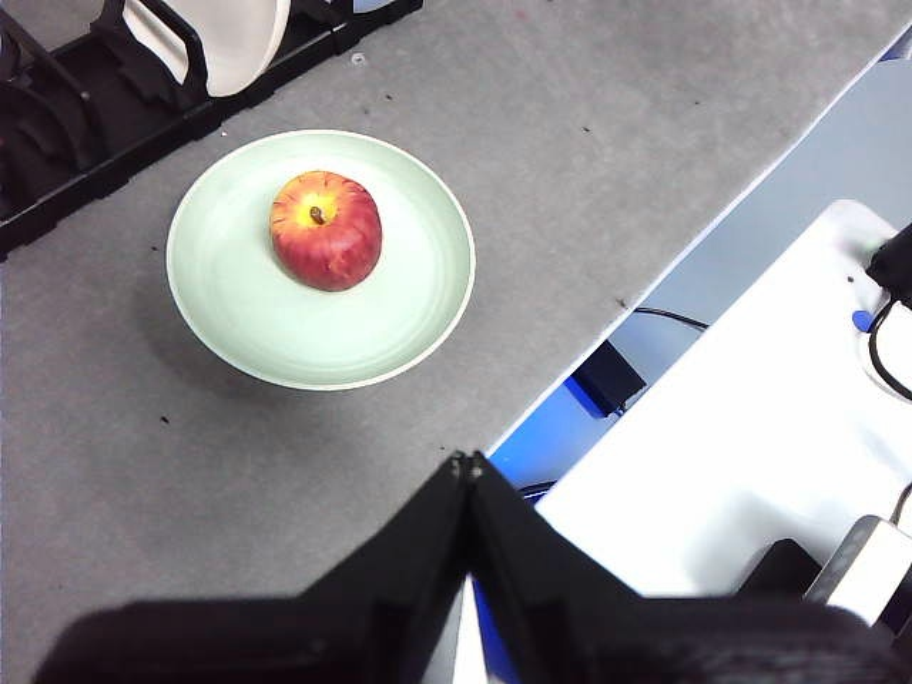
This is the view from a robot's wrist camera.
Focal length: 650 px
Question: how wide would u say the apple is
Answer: 6.8 centimetres.

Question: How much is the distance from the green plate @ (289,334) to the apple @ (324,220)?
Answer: 8.1 centimetres.

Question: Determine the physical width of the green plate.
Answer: 19.8 centimetres.

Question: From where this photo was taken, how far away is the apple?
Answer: 39.9 centimetres.

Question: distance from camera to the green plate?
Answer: 42.6 centimetres.

